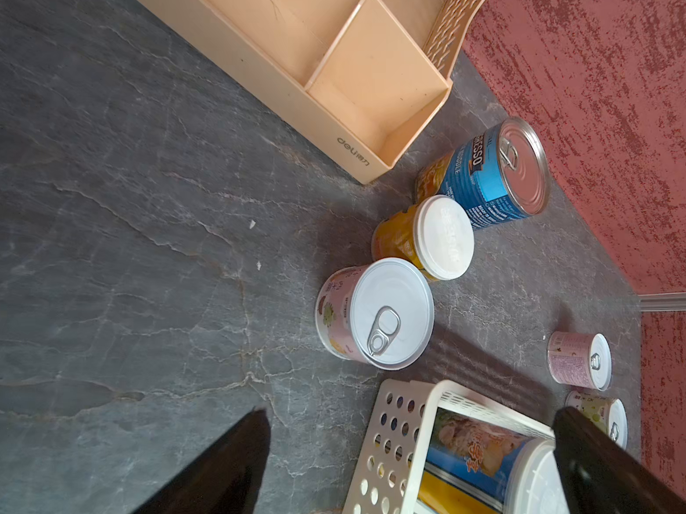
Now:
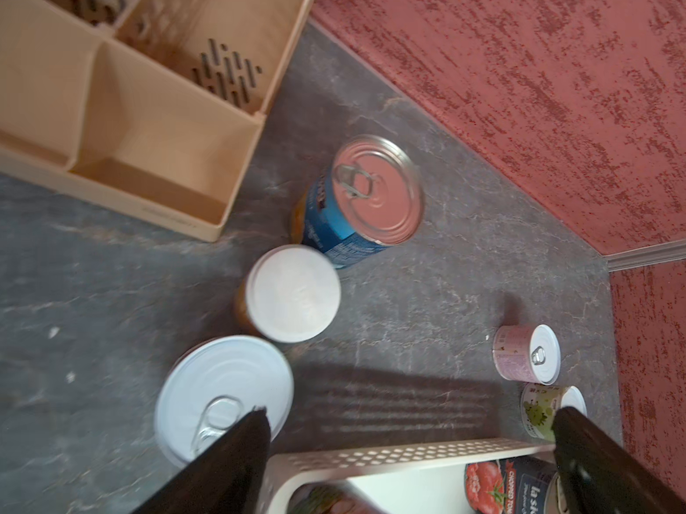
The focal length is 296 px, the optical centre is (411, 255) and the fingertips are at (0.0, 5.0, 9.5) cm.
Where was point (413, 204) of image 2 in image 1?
[542, 186]
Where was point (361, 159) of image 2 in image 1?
[511, 137]
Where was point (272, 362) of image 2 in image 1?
[421, 292]
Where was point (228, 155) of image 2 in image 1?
[403, 112]
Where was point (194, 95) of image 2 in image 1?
[410, 50]
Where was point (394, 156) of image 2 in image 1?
[533, 142]
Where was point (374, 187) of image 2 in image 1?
[518, 163]
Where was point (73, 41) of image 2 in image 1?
out of view
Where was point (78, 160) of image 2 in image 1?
[312, 84]
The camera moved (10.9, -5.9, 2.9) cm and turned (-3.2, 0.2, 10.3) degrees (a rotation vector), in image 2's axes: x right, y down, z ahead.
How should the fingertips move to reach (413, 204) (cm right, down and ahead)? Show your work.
Match in image 1: (542, 186)
Lens distortion: small
With the camera's turn undone = (542, 186) rotated by (3.2, -0.2, -10.3) degrees = (527, 146)
Shift in x = 527 - 413 = 114 px
Pixels from centre = 527 - 411 = 116 px
Depth = (focal length * move right - pixels from centre * move ahead) / shift = (296 * 10.9 - 116 * 2.9) / 114 = (3226.4 - 336.4) / 114 = 2890 / 114 = 25.4 cm
Right of the camera ≈ 0.2 cm
Down from the camera ≈ -4.1 cm
From the fingertips = (right, down, depth) - fingertips = (0.2, -4.1, 25.4) - (0.0, 5.0, 9.5) = (0.2, -9.1, 15.9) cm
Is that point where the fingertips would close? no
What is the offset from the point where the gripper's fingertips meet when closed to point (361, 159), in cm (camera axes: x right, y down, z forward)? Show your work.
Match in image 1: (511, 137)
Lens distortion: small
With the camera's turn undone = (511, 137) rotated by (3.2, -0.2, -10.3) degrees = (488, 101)
Shift in x = 488 - 361 = 127 px
Pixels from centre = 488 - 411 = 77 px
Depth = (focal length * move right - pixels from centre * move ahead) / shift = (296 * 10.9 - 77 * 2.9) / 127 = (3226.4 - 223.3) / 127 = 3003.1 / 127 = 23.6 cm
Right of the camera ≈ -3.9 cm
Down from the camera ≈ -7.2 cm
From the fingertips = (right, down, depth) - fingertips = (-3.9, -7.2, 23.6) - (0.0, 5.0, 9.5) = (-3.9, -12.2, 14.1) cm
Is that point where the fingertips would close? no
